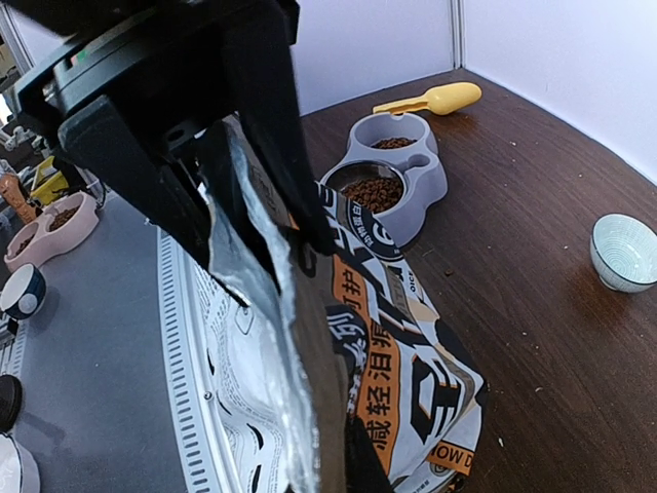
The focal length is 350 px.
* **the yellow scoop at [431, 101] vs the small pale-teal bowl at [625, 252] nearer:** the small pale-teal bowl
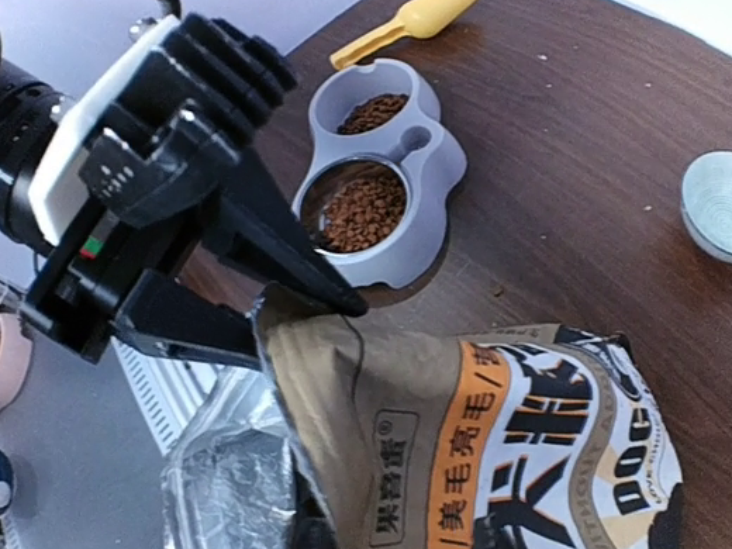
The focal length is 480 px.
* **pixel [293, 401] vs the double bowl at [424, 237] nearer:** pixel [293, 401]
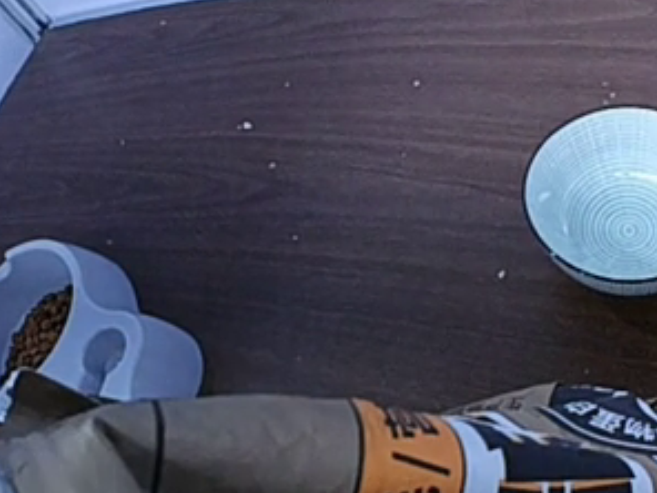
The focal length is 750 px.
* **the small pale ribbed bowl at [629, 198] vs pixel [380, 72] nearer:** the small pale ribbed bowl at [629, 198]
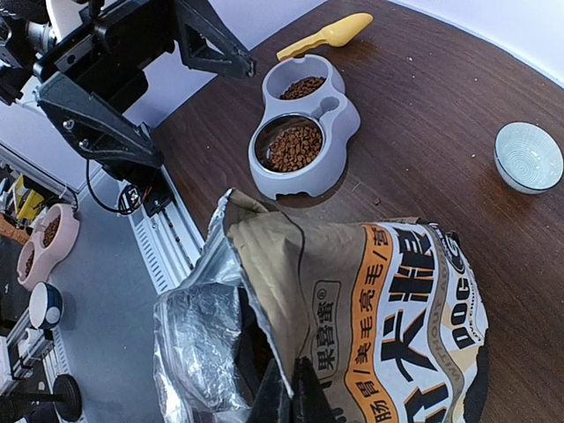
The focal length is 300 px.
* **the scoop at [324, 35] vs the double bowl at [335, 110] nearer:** the double bowl
